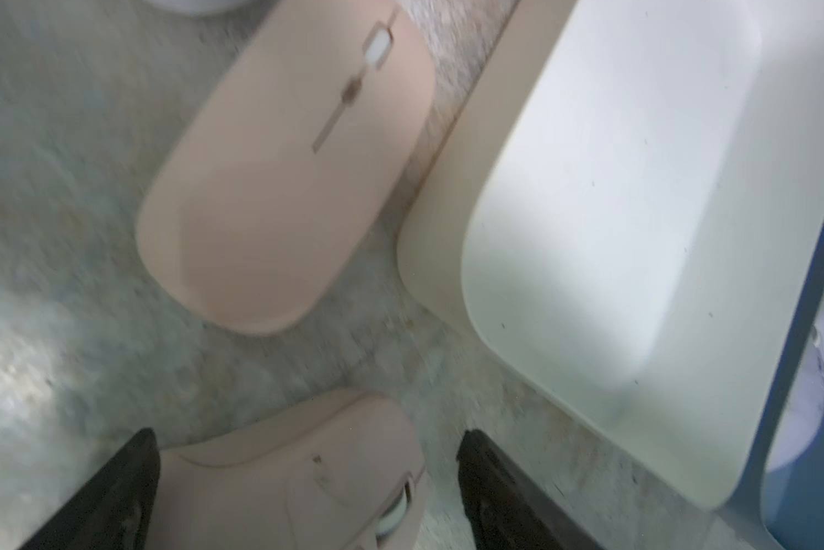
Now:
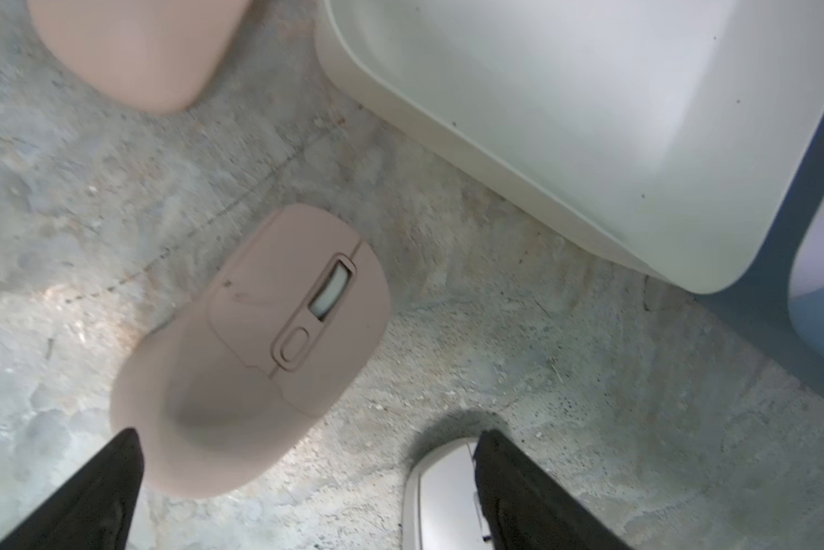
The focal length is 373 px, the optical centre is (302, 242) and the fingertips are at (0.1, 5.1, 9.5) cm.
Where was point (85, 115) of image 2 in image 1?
[164, 324]
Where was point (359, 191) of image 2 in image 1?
[419, 391]
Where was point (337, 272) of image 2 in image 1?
[403, 497]
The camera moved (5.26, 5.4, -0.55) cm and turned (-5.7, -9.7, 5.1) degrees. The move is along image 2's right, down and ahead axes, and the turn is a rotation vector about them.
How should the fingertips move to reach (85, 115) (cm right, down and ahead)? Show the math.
Same point in image 1: (164, 324)
Lens distortion: small
Corrected for the turn = (164, 324) rotated by (5.7, 9.7, -5.1) degrees = (239, 291)
Shift in y = 291 - 115 = 176 px
Pixels from centre = 291 - 242 = 49 px
Depth = (focal length * move down - pixels from centre * move ahead) / shift = (373 * 5.4 - 49 * (-0.55)) / 176 = (2014.2 - (-26.95)) / 176 = 2041.15 / 176 = 11.6 cm
Right of the camera ≈ -6.8 cm
Down from the camera ≈ -3.7 cm
Offset = (right, down, depth) - fingertips = (-6.8, -3.7, 11.6) - (0.1, 5.1, 9.5) = (-6.9, -8.8, 2.1) cm
Would the fingertips close on that exact spot? no
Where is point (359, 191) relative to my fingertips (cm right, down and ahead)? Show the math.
Same point in image 1: (419, 391)
Lens distortion: small, but non-square pixels can throw off triangulation
Estimated depth ≈ 14.8 cm
Right of the camera = (x - centre x) * depth / focal length = (359 - 302) * 14.8 / 373 = 2.3 cm
Down from the camera = (y - centre y) * depth / focal length = (191 - 242) * 14.8 / 373 = -2.0 cm
Offset = (right, down, depth) - fingertips = (2.3, -2.0, 14.8) - (0.1, 5.1, 9.5) = (2.2, -7.1, 5.3) cm
Would the fingertips close on that exact spot? no
